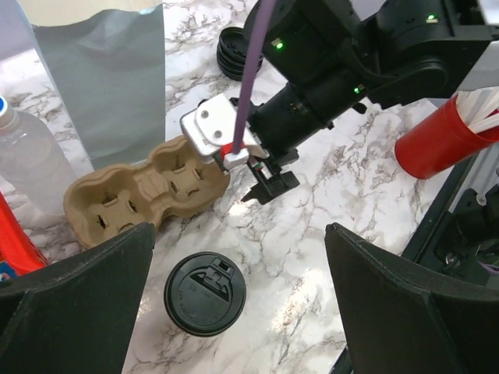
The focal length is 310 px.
Query: How far off is the black lid from whoever took this picture?
1) 106 cm 2) 59 cm 3) 33 cm
Result: 3)
Query: Sideways adjustment for the black lid?
1) left 4 cm 2) right 4 cm
Result: 1)
